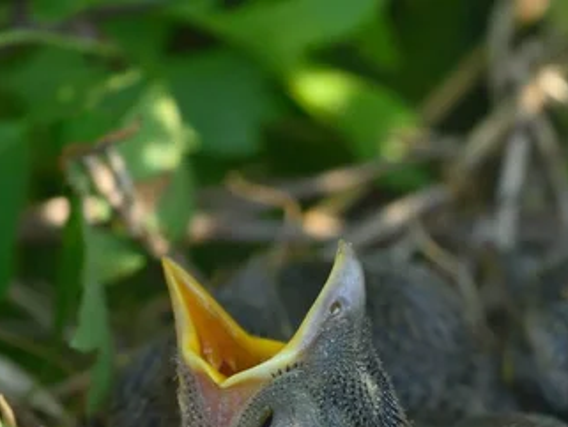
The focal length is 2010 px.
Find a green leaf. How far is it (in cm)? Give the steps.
Location: (94, 319)
Edge pixels: (89, 225), (98, 408)
Apparent size = sqrt((98 - 89)^2 + (408 - 225)^2) = 183 px
True size ≈ 2.7 cm
Depth = focal length * true size / apparent size = 2010 * 2.7 / 183 = 29.7 cm
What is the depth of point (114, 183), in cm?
30.8
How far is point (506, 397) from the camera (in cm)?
32.1
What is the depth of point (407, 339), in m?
0.311
